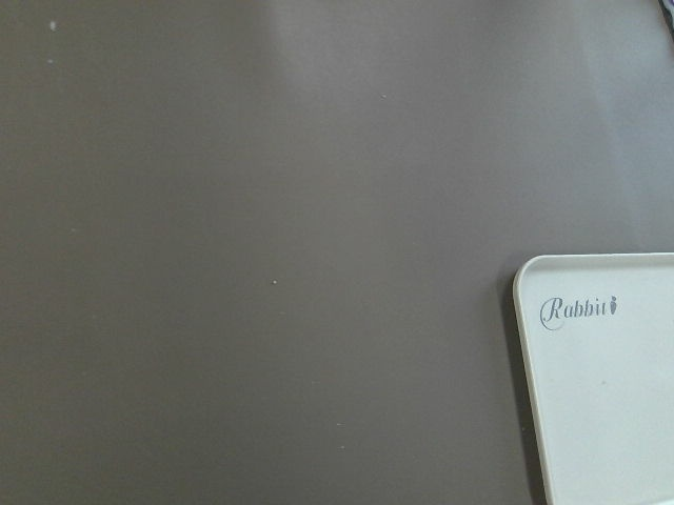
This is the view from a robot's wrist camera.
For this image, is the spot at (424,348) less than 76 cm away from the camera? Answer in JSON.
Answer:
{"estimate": true}
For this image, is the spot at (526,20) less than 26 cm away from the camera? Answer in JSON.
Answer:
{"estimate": false}
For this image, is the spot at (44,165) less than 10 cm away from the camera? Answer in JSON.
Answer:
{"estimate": false}
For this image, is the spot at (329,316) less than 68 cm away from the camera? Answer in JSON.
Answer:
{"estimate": true}
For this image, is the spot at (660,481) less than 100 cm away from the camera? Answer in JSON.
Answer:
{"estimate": true}
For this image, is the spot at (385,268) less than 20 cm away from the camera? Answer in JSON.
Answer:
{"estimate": false}
